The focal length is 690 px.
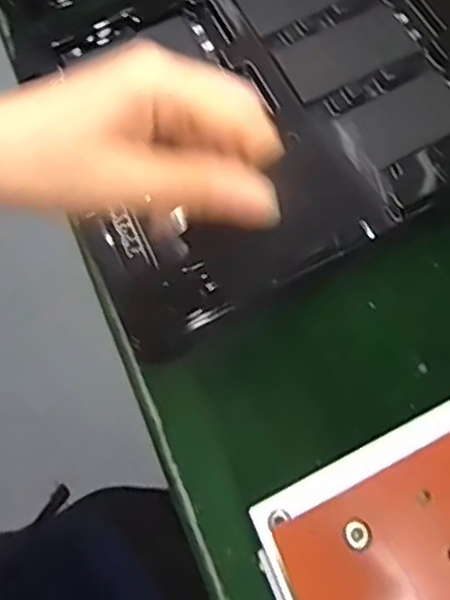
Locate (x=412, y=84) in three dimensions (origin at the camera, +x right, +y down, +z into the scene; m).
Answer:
(0.115, -0.131, 0.398)

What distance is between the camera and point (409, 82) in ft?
1.31

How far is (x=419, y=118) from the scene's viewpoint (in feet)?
1.28

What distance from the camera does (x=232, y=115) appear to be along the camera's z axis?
24.9 centimetres

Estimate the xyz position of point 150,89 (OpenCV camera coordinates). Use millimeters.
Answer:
(-27, -75, 236)

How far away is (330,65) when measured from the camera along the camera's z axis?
407 mm

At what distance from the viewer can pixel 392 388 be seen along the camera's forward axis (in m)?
0.40

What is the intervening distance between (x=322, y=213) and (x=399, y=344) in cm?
8.6

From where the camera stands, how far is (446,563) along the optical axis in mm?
272

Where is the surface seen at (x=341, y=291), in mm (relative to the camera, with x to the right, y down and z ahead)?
(68, -7, 407)

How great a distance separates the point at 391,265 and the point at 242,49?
0.533 ft

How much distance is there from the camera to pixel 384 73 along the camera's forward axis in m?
0.40

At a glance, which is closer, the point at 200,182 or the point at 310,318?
the point at 200,182

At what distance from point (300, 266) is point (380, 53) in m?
0.15

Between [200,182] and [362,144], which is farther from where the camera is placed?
[362,144]

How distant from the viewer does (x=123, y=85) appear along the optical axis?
235mm

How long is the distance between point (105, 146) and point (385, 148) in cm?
20.5

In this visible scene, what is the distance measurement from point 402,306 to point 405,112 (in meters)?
0.11

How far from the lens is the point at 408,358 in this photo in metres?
0.40

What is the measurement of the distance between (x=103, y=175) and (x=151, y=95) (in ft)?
0.11
